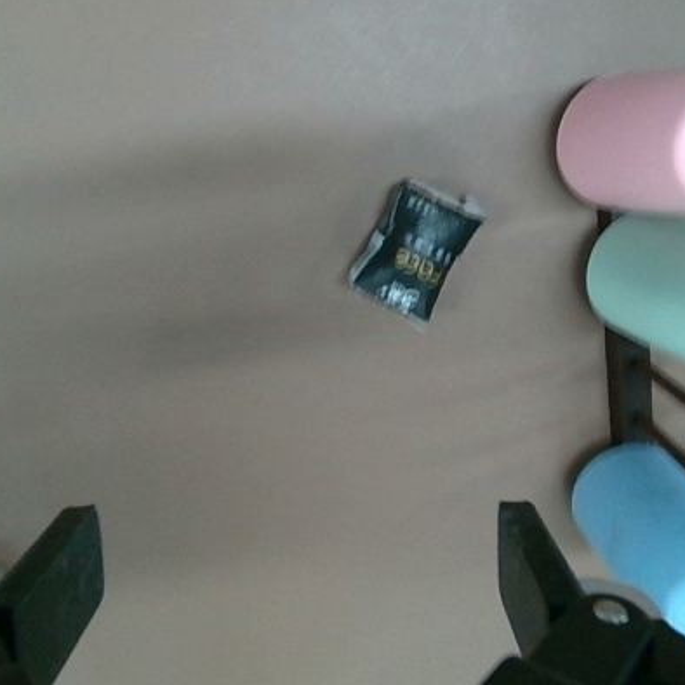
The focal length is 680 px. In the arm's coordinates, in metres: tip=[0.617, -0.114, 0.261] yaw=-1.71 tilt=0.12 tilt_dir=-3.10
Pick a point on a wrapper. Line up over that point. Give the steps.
Wrapper: pixel (414, 251)
Where the gripper would land: (314, 269)
Error right in the image ≈ 0.059 m
Error up in the image ≈ 0.015 m
Image right, in the arm's axes = (cos(yaw), sin(yaw)) = (cos(-1.71), sin(-1.71)) = (-0.139, -0.990)
Image up, in the arm's axes = (-sin(yaw), cos(yaw)) = (0.990, -0.139)
Move = error right × image right + error up × image up = 0.059 × (-0.139, -0.990) + 0.015 × (0.990, -0.139) = (0.007, -0.060) m
Target = tip + move = (0.617, -0.114) + (0.007, -0.060) = (0.624, -0.174) m
Length of the move = √(0.007² + (-0.060)²) = 0.060 m
Lined up before the move (within 0.02 m)? 0.060 ≥ 0.02, so no
